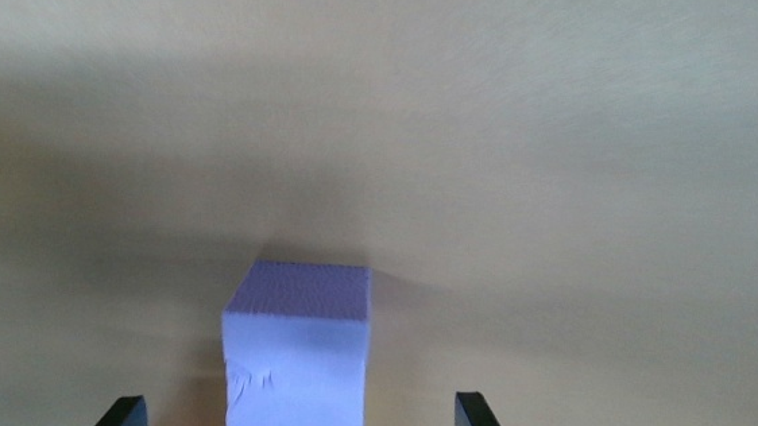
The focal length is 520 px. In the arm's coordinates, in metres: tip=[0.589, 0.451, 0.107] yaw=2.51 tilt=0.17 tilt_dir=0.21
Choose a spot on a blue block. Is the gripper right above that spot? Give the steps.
Blue block: at (296, 320)
Going straight down, the gripper lands at: (320, 338)
Gap right in the picture ≈ -0.010 m
Gap up in the picture ≈ 0.008 m
Picture right, in the arm's axes = (cos(yaw), sin(yaw)) = (cos(2.51), sin(2.51)) = (-0.807, 0.590)
Picture up, in the arm's axes = (-sin(yaw), cos(yaw)) = (-0.590, -0.807)
Move = gap right × picture right + gap up × picture up = -0.010 × (-0.807, 0.590) + 0.008 × (-0.590, -0.807) = (0.003, -0.012) m
Goal = tip + move = (0.589, 0.451) + (0.003, -0.012) = (0.592, 0.439) m
Distance to move = √(0.003² + (-0.012)²) = 0.012 m
Lined up (within 0.02 m)? 0.012 < 0.02, so yes
